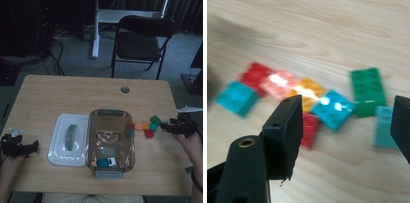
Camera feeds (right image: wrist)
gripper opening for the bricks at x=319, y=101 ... 34 millimeters
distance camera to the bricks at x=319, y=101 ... 184 millimeters
